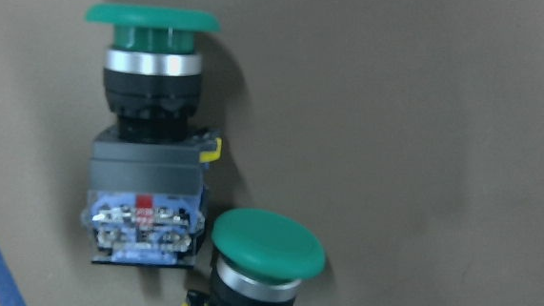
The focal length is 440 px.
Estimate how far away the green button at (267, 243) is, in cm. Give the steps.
Actual span ≈ 3.8 cm
Edges: (213, 227), (324, 261)
Span in pixels = √((324 − 213)² + (261 − 227)²) = 116 px
Distance from the camera = focal length × actual span ÷ span in pixels = 440 × 3.8 ÷ 116 = 14.4 cm
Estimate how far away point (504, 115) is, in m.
0.16
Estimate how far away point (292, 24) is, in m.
0.15
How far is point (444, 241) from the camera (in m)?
0.17
